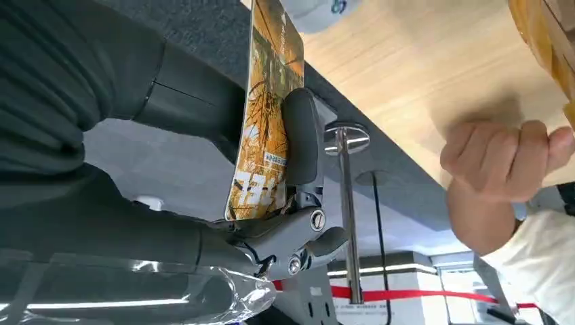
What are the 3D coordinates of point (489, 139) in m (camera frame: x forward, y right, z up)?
(0.295, 0.204, 0.025)

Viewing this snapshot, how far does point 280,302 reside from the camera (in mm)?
1058

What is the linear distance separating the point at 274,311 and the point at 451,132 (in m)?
0.944

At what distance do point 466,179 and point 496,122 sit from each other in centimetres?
6.7

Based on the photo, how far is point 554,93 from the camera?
0.276m

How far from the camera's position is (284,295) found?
3.496 feet

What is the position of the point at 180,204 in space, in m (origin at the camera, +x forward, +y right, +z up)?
(2.974, -1.098, -0.401)

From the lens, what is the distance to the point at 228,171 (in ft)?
7.660

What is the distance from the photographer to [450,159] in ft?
1.061

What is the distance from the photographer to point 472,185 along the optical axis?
312 millimetres

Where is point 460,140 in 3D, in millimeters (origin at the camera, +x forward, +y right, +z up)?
(315, 186, 26)

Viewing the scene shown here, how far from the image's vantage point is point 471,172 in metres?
0.309

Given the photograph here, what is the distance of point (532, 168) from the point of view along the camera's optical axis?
0.279 metres

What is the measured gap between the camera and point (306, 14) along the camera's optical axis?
170mm
